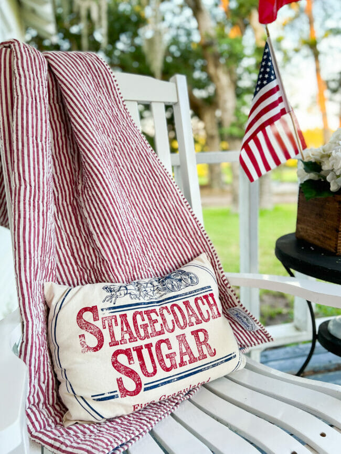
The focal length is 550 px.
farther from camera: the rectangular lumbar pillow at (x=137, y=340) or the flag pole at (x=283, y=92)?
The flag pole
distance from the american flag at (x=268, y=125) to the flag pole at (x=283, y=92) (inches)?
4.1 inches
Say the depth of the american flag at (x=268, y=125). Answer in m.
1.608 meters
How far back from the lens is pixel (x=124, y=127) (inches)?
57.2 inches
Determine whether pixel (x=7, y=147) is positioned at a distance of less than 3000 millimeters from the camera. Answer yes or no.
Yes
